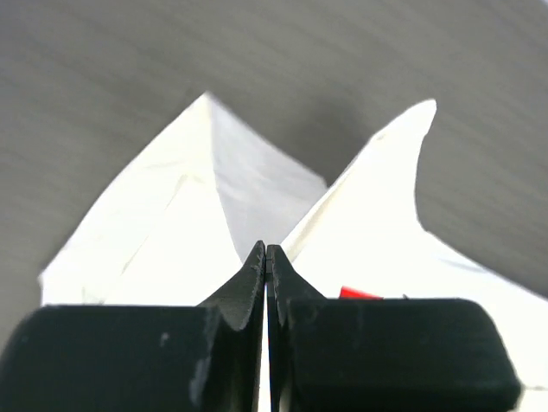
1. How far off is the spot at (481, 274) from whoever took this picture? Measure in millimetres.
Around 388 mm.
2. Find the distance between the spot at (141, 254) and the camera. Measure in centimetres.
Somewhere near 29.1 cm.
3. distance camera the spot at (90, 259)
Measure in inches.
It's about 11.0 in away.
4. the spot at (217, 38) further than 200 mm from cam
yes
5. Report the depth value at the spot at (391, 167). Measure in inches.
About 13.8 in from the camera.
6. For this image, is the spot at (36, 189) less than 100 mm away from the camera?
no
